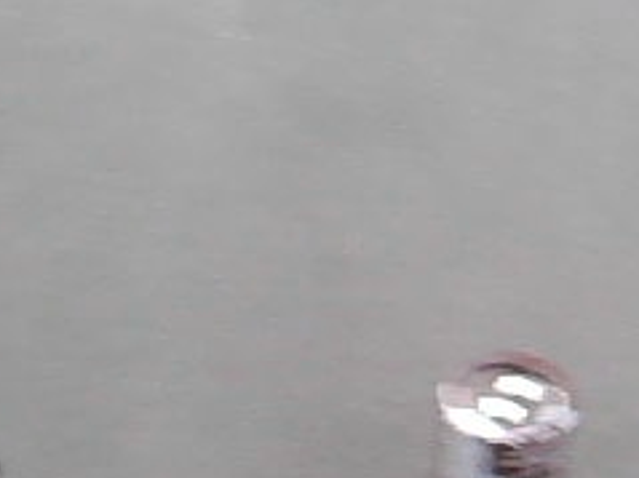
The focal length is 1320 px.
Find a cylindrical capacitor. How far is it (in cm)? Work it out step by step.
Location: (509, 417)
Edges: (443, 451), (566, 448)
Size in pixels = sqrt((566 - 443)**2 + (451 - 448)**2) = 123 px
Real size ~ 3.2 cm
Distance = focal length * real size / size in pixels = 1320 * 3.2 / 123 = 34.3 cm
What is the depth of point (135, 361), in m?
0.389
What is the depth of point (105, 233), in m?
0.432
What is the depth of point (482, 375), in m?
0.349
